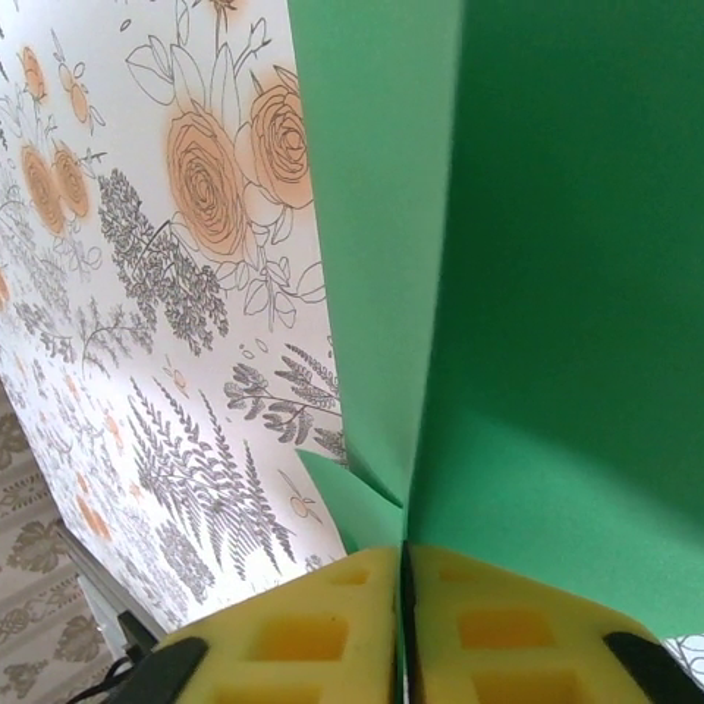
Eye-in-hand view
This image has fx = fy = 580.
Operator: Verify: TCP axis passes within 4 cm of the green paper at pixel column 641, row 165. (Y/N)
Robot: N
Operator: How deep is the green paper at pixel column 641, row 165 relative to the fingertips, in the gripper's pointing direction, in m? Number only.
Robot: 0.008
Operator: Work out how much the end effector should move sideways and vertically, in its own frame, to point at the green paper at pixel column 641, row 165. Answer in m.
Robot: 0.031 right, 0.062 up
